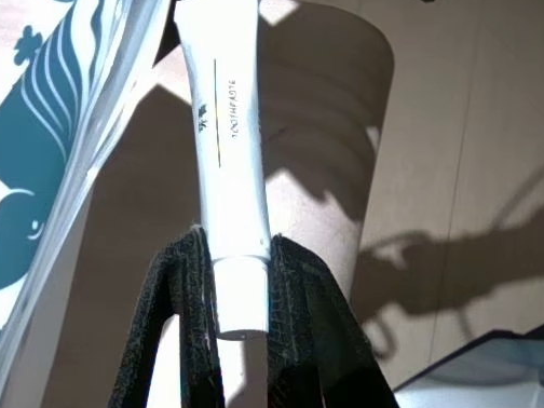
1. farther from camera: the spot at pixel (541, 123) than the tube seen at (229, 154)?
Yes.
